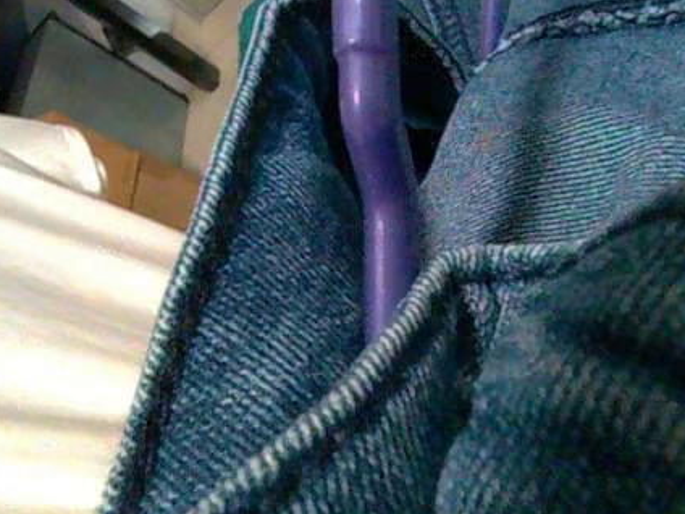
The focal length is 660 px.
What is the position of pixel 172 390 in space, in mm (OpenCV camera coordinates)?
(-17, 13, 64)

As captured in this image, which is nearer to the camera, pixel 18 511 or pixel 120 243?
pixel 18 511

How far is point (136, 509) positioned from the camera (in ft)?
0.207

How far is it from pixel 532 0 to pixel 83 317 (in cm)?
44.1

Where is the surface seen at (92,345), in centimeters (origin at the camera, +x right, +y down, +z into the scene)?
(-18.2, 6.4, 46.9)

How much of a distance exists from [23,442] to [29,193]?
208mm

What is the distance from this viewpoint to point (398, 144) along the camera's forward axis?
85mm

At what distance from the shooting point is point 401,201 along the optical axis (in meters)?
0.085

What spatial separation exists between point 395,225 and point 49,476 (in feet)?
1.233

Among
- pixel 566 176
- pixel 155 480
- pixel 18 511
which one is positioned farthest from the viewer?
pixel 18 511

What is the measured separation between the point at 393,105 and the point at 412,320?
3.1 centimetres

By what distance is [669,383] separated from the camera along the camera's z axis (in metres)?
0.065

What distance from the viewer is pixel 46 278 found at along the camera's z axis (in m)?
0.476

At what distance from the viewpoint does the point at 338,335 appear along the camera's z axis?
2.85 inches

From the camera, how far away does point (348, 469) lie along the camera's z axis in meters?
0.064

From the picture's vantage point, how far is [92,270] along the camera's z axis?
0.508 metres

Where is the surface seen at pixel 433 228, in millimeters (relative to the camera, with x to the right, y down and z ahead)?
(12, -4, 90)

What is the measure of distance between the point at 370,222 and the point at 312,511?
0.036 metres

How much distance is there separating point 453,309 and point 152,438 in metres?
0.033

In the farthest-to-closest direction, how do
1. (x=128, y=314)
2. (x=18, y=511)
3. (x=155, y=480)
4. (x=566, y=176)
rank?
(x=128, y=314), (x=18, y=511), (x=566, y=176), (x=155, y=480)

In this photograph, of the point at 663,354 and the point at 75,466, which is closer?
the point at 663,354

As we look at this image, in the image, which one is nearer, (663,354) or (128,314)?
(663,354)

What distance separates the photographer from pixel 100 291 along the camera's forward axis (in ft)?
1.652
